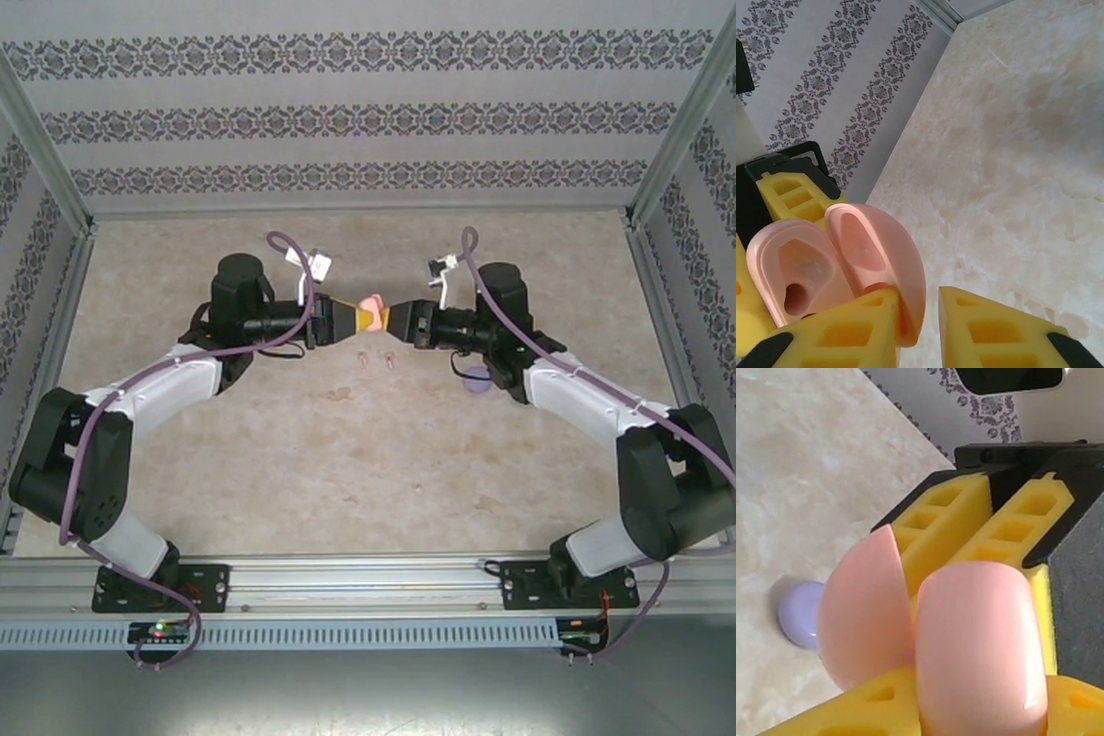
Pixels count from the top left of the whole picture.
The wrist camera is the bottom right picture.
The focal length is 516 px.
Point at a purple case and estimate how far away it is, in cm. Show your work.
Pixel: (803, 612)
Endpoints: (794, 643), (801, 582)
Apparent span = sqrt((801 - 794)^2 + (643 - 582)^2) = 61 px
Real span ≈ 4.2 cm
Depth = focal length * real span / apparent span = 516 * 4.2 / 61 = 35.5 cm
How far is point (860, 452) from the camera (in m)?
0.537
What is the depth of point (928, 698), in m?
0.072
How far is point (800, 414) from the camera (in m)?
0.502
